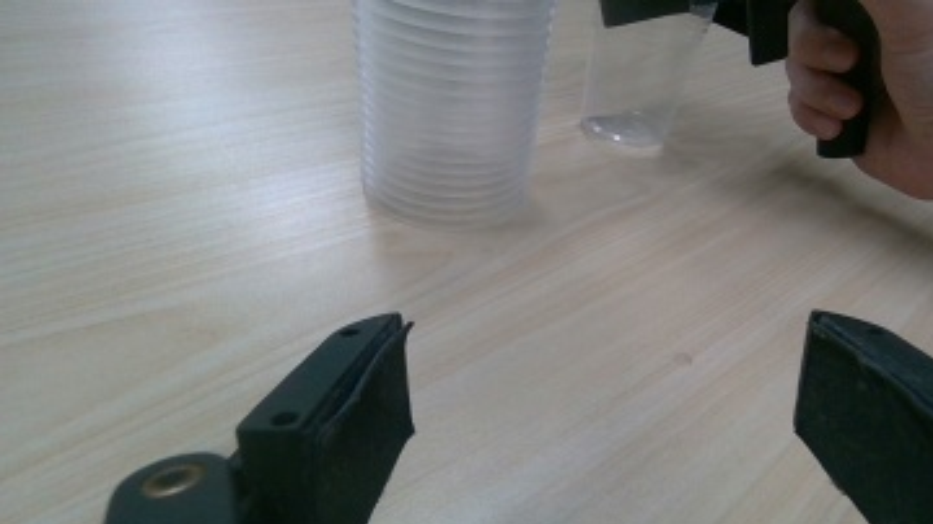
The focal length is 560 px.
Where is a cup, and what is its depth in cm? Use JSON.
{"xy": [452, 53], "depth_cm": 18.0}
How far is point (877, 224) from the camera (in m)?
0.294
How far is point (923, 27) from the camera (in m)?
0.216
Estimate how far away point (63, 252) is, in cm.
18.4
